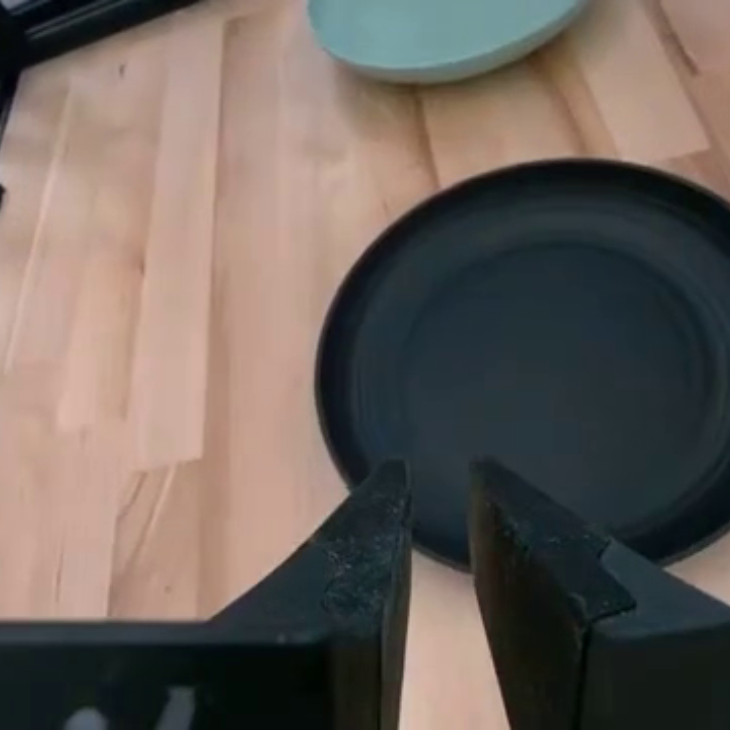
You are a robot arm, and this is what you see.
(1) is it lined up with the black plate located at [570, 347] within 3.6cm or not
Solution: No.
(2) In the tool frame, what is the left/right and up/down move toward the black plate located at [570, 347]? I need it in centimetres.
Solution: To center the black plate located at [570, 347] on the tool axis, the gripper moves 7.1cm right and 3.5cm down.
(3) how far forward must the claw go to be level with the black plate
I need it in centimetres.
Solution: For the fingertips to be even with the black plate, the arm must advance 17.4cm.
